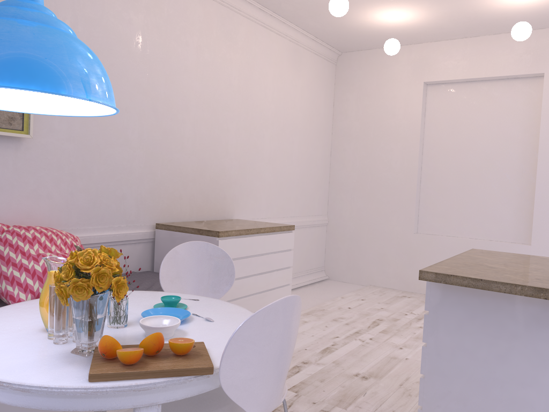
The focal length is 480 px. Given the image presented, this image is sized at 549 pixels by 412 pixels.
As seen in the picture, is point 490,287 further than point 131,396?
Yes

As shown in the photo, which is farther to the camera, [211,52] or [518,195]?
[518,195]

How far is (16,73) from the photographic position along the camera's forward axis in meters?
1.25

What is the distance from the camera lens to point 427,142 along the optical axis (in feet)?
18.6

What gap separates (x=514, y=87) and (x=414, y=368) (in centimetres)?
348

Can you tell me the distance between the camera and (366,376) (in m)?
3.05

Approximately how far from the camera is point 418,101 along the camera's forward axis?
18.3ft

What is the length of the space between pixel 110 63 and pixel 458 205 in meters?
4.03

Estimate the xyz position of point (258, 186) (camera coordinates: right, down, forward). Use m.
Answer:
(-0.17, -0.20, 4.93)

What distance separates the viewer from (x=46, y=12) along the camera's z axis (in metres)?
1.45

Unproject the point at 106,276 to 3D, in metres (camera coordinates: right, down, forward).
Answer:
(-0.51, 0.21, 1.45)

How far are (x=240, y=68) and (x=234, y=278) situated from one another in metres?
2.49

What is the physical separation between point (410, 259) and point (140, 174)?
3442mm

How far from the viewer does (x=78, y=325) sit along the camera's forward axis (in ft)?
4.92

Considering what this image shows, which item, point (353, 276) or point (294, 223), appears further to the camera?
point (353, 276)

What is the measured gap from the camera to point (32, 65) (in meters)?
1.27

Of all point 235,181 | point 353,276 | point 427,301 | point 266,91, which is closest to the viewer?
point 427,301

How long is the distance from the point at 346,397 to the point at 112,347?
1739 millimetres

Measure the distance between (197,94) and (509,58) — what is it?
336 centimetres

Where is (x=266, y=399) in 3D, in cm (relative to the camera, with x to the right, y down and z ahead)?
(-2, 62, 152)

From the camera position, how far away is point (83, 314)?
1483 millimetres

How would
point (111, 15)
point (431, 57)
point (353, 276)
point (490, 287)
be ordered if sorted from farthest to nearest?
point (353, 276)
point (431, 57)
point (111, 15)
point (490, 287)

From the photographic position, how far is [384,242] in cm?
583
